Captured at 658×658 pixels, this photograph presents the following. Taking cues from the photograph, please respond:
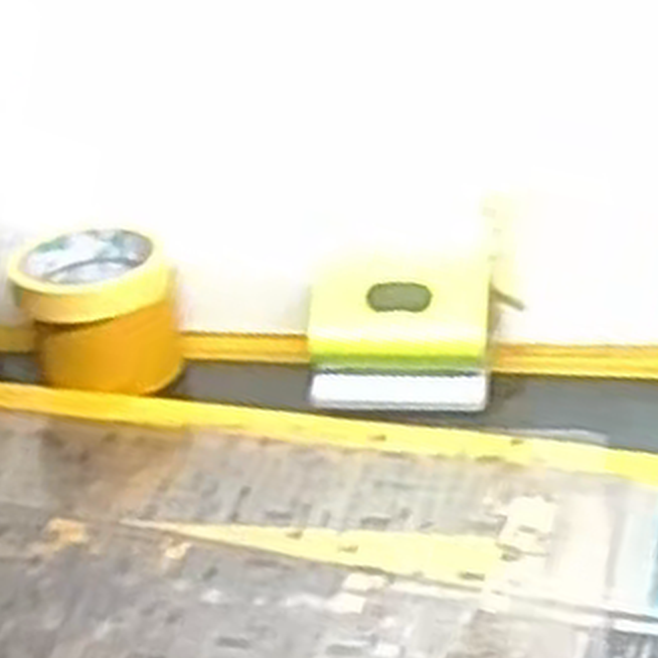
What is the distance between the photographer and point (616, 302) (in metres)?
0.95

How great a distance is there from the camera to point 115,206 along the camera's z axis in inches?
35.91

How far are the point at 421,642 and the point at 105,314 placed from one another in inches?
12.26

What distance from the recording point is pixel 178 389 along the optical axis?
0.87 m

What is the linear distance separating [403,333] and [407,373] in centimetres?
2.4

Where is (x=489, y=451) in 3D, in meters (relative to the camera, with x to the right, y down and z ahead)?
(0.085, 0.065, 0.737)

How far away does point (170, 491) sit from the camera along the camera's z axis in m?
0.72

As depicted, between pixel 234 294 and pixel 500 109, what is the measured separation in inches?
8.47

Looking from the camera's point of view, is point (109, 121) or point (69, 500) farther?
point (109, 121)

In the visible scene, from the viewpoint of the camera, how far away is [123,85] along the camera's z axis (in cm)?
90.2

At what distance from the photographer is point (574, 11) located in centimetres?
89.7

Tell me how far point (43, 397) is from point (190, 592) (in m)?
0.27

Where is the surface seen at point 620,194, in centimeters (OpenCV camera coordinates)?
(19.6, -9.1, 93.6)

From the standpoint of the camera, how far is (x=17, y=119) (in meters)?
0.88

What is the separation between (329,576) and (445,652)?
0.251ft

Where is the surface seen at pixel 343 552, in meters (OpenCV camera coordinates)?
(0.007, 0.108, 0.672)

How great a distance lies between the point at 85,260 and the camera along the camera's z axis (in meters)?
0.87

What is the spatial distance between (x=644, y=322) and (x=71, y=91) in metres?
0.41

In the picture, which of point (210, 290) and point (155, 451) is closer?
point (155, 451)

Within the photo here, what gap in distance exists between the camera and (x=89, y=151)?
2.956 feet
